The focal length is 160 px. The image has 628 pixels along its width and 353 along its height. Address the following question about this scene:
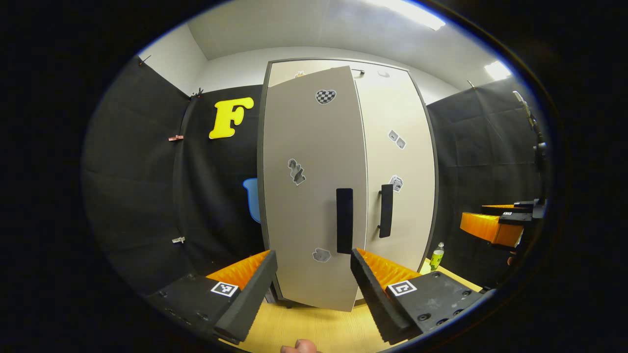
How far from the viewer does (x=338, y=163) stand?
313 millimetres

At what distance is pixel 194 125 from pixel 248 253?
1058mm

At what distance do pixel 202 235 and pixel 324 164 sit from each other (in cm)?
99.3

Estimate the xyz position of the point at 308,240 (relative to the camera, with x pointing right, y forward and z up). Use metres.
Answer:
(-0.012, 0.350, -0.171)

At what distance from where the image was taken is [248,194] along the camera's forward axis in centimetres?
90.2

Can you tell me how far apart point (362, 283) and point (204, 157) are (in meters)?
1.060

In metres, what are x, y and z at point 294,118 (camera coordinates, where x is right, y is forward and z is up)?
(-0.048, 0.357, 0.165)

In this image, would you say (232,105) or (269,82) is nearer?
(269,82)

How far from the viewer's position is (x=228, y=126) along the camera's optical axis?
860 mm

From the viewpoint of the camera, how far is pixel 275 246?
0.395m

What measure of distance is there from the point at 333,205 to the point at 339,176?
0.224ft

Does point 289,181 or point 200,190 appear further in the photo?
point 200,190

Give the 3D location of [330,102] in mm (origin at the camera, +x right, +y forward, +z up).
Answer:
(37, 312, 191)

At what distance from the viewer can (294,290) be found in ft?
1.238

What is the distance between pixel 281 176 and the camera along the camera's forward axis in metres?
0.379

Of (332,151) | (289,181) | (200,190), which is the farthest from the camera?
(200,190)

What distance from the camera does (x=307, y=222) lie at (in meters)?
0.350

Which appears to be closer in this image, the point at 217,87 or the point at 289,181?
the point at 289,181

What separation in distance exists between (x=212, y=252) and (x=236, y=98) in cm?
122.5

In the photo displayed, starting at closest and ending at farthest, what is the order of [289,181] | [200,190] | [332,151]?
[332,151]
[289,181]
[200,190]

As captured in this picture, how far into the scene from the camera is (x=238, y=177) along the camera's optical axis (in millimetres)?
884

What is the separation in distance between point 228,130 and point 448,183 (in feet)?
5.087

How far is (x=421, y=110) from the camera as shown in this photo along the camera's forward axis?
0.365 metres
